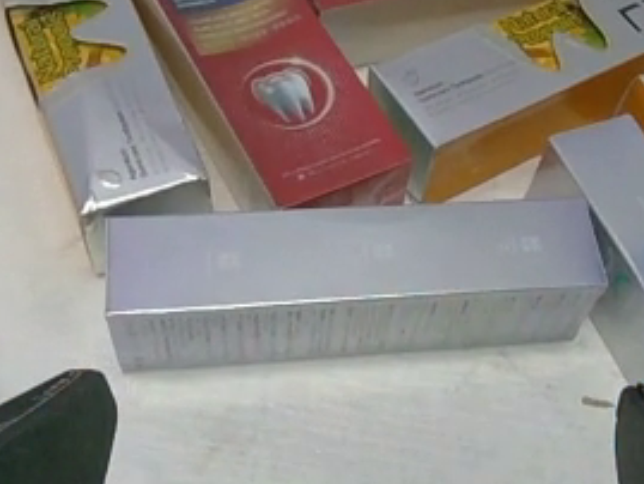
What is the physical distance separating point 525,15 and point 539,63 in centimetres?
2.7

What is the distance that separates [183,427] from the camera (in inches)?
12.80

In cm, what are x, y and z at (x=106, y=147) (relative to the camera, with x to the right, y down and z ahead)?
(-7.4, -3.3, 33.6)

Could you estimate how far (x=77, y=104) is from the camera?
1.139 ft

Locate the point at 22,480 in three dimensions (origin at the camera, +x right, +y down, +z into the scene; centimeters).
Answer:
(-3.7, 3.0, 11.8)

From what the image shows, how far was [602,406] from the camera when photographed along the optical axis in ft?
1.11

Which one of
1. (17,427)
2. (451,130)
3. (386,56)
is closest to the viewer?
(17,427)

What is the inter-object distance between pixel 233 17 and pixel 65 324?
13.5 cm

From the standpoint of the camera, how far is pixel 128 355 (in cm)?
32.4

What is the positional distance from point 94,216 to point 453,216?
0.12m

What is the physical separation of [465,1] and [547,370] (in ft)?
0.54

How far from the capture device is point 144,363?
12.94 inches

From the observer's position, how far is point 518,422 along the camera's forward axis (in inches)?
13.08

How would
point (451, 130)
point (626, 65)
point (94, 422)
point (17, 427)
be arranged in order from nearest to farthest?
1. point (17, 427)
2. point (94, 422)
3. point (451, 130)
4. point (626, 65)

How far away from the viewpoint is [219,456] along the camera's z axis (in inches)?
12.61

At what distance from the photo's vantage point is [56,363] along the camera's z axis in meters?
0.34

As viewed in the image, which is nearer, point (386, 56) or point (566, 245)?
point (566, 245)

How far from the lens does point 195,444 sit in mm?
322

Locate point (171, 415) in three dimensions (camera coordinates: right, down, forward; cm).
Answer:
(-5.2, 6.0, 32.8)

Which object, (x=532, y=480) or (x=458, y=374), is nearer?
(x=532, y=480)

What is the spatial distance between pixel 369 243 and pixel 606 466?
0.382ft

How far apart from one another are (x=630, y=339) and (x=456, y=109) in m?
0.11

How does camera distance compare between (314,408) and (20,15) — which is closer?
(314,408)
